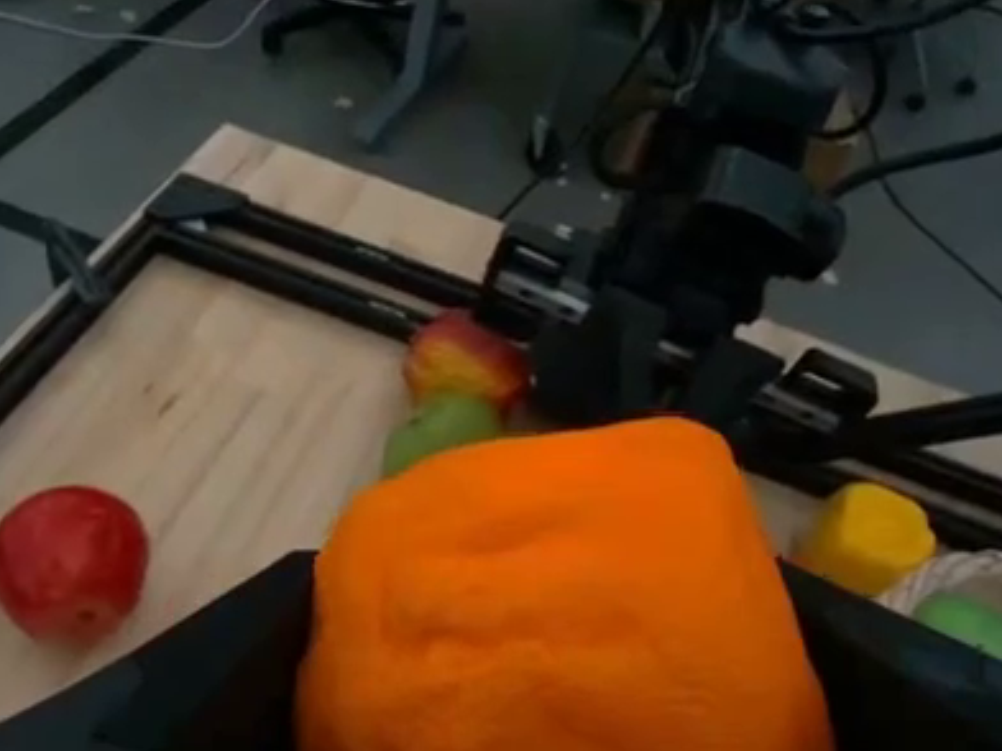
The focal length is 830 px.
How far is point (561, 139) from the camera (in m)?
2.40
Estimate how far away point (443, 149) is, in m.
2.30
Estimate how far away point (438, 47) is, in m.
2.42
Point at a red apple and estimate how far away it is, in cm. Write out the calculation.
Position in the image: (72, 542)
Edge pixels: (59, 641), (75, 486)
Size in pixels = √((75 - 59)² + (641 - 486)²) = 156 px
Real size ≈ 7.9 cm
Depth = focal length × real size / size in pixels = 830 × 7.9 / 156 = 42.0 cm
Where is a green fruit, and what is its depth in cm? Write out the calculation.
Position in the image: (458, 420)
Edge pixels: (388, 445), (491, 407)
Size in pixels = √((491 - 388)² + (445 - 407)²) = 110 px
Real size ≈ 7.0 cm
Depth = focal length × real size / size in pixels = 830 × 7.0 / 110 = 52.8 cm
